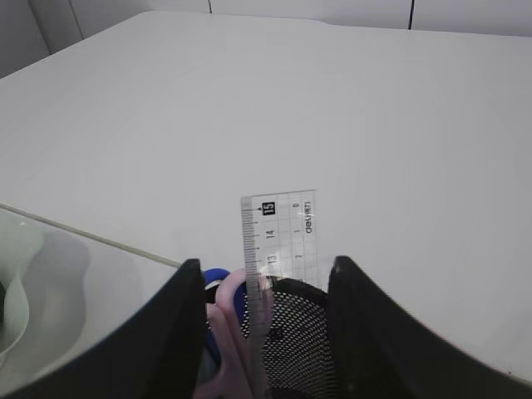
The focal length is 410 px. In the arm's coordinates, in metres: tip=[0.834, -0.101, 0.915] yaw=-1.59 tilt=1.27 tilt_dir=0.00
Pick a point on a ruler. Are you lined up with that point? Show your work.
Ruler: at (278, 220)
Going straight down, the gripper lands at: (269, 334)
Error right in the image ~ 0.005 m
Error up in the image ~ 0.029 m
Image right, in the arm's axes = (cos(yaw), sin(yaw)) = (cos(-1.59), sin(-1.59)) = (-0.019, -1.000)
Image up, in the arm's axes = (-sin(yaw), cos(yaw)) = (1.000, -0.019)
Move = error right * image right + error up * image up = 0.005 * (-0.019, -1.000) + 0.029 * (1.000, -0.019) = (0.029, -0.006) m
Target = tip + move = (0.834, -0.101) + (0.029, -0.006) = (0.863, -0.107) m
Distance to move = sqrt(0.029**2 + (-0.006)**2) = 0.030 m
Lined up (within 0.02 m)? 0.030 >= 0.02, so no
